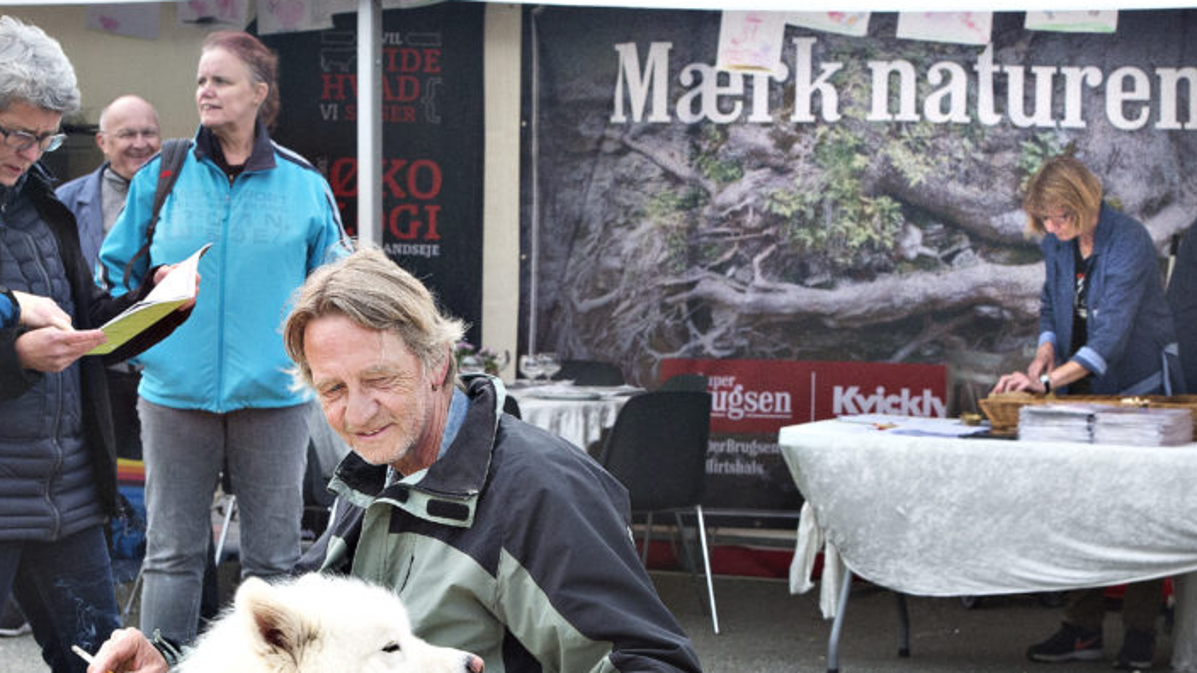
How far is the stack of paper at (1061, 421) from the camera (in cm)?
857.0
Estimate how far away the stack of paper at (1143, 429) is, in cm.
845.3
